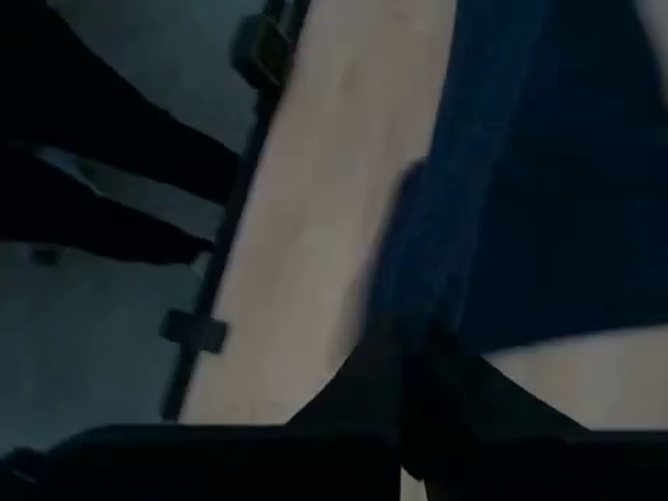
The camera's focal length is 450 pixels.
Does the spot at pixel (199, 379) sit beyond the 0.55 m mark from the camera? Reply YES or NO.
NO.
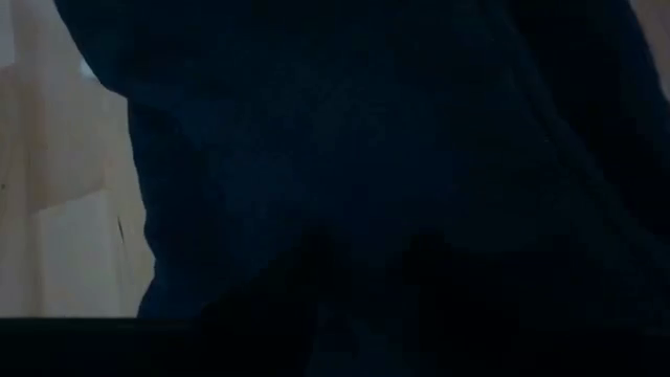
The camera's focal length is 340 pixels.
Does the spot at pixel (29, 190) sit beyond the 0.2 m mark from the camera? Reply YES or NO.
NO.
